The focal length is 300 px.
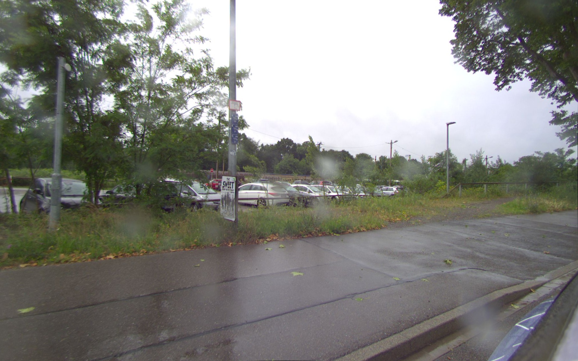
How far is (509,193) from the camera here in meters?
20.7

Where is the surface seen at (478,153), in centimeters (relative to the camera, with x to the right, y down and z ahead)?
(1982, -232, 3068)

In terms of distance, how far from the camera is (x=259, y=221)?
24.2ft

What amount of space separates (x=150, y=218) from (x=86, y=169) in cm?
217

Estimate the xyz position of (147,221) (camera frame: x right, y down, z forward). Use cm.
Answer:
(-306, 95, 662)

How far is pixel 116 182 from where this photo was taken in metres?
7.84

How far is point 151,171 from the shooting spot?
26.9 ft

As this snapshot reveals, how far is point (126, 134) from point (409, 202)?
41.5ft

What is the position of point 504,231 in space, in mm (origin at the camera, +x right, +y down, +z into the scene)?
(5773, 1383, 7877)

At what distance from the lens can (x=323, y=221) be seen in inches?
300

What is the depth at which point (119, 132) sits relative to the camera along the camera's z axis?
28.6 ft

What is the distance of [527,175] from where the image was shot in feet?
82.0

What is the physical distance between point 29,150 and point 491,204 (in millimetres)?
17877

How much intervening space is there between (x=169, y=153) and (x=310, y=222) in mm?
4302

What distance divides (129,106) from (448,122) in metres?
17.8

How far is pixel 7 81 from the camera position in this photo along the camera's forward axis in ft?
24.7

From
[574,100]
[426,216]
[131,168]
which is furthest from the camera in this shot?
[574,100]

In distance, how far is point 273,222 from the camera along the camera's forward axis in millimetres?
7056

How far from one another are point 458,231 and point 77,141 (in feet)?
32.5

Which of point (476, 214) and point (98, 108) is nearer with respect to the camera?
point (98, 108)

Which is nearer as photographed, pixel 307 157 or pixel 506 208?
pixel 506 208

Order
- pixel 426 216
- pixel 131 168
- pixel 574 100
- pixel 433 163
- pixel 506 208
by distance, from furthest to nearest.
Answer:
pixel 433 163 > pixel 574 100 > pixel 506 208 > pixel 426 216 > pixel 131 168

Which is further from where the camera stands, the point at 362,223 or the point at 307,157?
the point at 307,157
